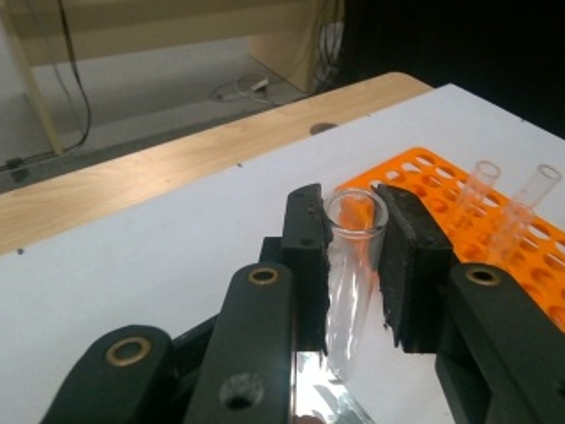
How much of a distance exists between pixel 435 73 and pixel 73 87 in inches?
50.72

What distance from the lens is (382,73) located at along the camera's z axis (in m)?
1.44

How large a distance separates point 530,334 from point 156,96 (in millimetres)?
1939

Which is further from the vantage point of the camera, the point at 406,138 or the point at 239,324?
the point at 406,138

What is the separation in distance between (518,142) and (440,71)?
910mm

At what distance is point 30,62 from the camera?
1.27 meters

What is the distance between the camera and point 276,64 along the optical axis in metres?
2.02

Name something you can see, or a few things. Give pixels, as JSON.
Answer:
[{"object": "clear glass tube", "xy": [352, 265]}]

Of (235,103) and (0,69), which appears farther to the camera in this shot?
(0,69)

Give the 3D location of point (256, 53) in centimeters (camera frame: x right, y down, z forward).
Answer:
(-13.9, -88.1, 214.7)

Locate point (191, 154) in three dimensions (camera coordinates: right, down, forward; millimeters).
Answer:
(-102, -65, 443)

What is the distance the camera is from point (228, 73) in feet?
6.67

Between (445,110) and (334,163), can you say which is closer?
(334,163)

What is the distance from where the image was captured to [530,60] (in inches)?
39.68

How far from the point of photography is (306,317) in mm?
83

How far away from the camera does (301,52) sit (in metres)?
1.82

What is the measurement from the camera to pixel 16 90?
72.13 inches

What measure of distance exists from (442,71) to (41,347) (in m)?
1.34
